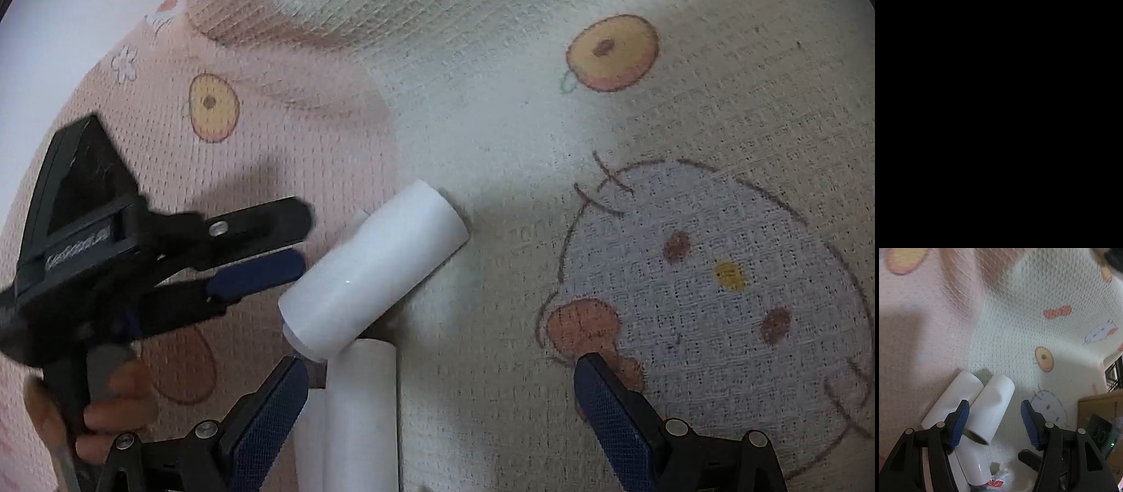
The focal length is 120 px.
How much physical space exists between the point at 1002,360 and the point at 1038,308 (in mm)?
124

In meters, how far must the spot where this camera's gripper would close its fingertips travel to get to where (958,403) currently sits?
0.050

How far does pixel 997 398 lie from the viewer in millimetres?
154

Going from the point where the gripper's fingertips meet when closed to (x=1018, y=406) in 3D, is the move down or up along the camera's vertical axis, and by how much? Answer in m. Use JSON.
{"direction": "down", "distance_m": 0.031}

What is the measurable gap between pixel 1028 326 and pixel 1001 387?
151 mm

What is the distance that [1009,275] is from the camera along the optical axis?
0.120 metres

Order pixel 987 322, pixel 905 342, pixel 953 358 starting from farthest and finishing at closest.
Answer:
pixel 987 322 → pixel 953 358 → pixel 905 342

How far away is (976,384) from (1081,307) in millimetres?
246

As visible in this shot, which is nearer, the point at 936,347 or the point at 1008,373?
the point at 936,347

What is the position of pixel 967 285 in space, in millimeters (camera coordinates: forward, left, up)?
(116, 42, 110)

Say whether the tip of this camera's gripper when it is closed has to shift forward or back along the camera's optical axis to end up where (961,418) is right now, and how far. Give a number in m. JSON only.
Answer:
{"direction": "back", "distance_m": 0.039}

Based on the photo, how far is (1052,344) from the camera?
0.276 metres

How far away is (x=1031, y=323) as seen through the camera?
230 mm

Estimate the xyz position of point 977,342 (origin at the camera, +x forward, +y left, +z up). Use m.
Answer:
(0.207, 0.044, 0.052)

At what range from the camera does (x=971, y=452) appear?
134 mm

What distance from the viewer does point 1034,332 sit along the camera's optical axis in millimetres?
252

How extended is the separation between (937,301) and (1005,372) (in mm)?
168

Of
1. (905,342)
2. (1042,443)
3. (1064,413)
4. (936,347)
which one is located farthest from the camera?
(1064,413)

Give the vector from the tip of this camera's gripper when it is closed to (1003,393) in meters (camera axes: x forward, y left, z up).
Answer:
(0.036, -0.009, 0.005)

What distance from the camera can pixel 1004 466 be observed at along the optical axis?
0.576 feet

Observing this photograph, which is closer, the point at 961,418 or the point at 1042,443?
the point at 1042,443

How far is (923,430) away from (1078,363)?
1.260ft

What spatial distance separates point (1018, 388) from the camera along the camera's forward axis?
224 mm

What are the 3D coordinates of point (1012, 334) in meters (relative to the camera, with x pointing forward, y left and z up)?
(0.241, -0.025, 0.077)

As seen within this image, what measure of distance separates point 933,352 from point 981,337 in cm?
10.3

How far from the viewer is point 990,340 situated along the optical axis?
0.726 feet

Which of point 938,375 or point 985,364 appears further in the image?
point 985,364
